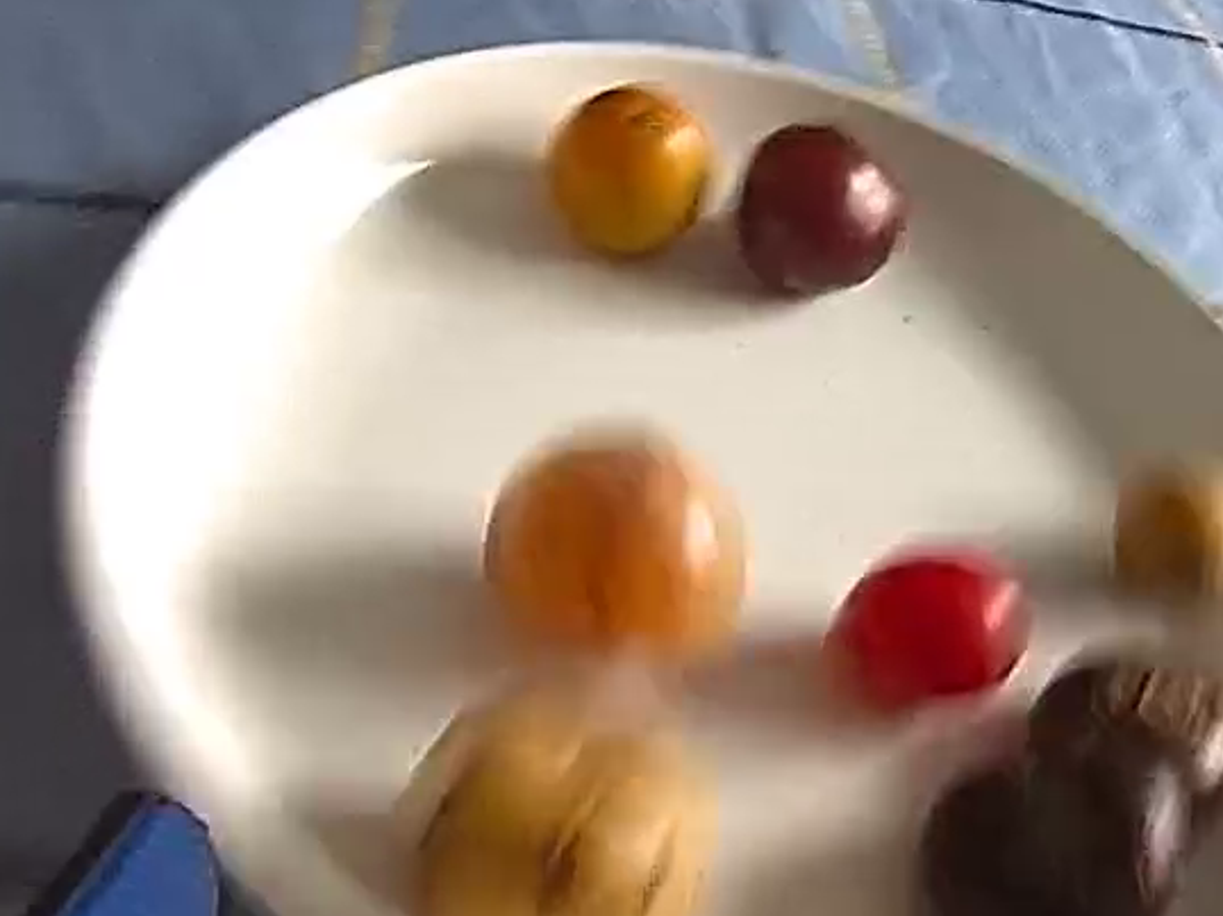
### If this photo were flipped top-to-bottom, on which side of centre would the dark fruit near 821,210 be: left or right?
Right.

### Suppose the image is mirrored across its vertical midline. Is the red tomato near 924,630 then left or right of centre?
Left.

